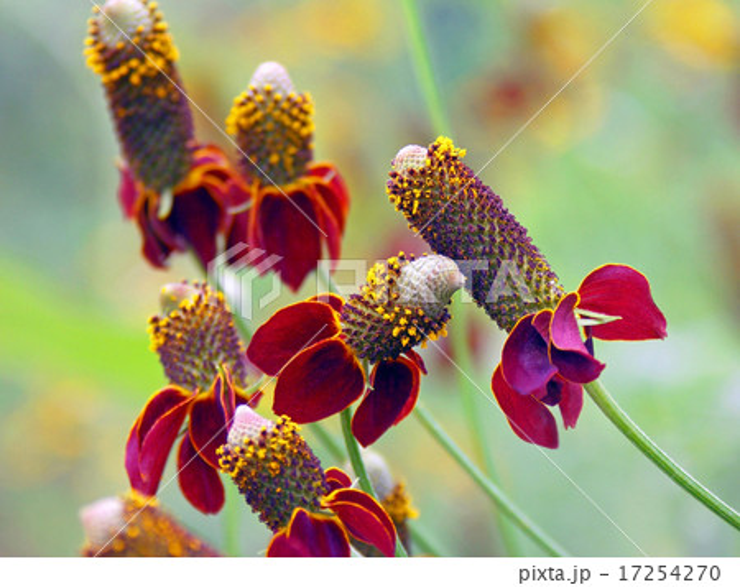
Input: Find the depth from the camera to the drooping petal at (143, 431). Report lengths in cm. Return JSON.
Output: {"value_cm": 21.2}
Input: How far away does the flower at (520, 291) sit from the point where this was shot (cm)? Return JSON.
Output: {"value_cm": 19.3}
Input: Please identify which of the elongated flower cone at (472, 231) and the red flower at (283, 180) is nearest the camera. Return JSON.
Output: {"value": "elongated flower cone"}
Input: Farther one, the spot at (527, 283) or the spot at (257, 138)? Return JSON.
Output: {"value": "spot at (257, 138)"}
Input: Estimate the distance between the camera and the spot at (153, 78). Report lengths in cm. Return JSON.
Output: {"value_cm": 24.8}
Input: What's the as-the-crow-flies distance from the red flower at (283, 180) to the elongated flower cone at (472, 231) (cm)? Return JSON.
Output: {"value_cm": 6.2}
